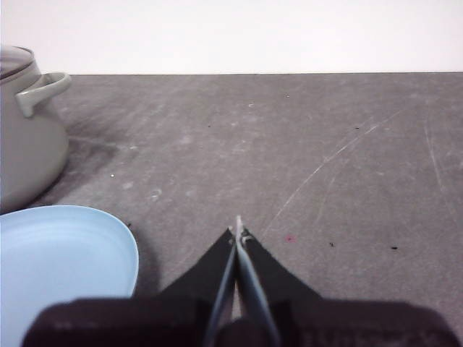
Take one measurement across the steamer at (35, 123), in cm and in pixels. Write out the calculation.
Physical size: about 15.0 cm
Endpoints: (35, 61), (35, 196)
Apparent size = 196 - 61 = 135 px
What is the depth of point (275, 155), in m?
0.434
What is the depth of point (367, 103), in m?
0.569
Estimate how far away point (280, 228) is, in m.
0.316
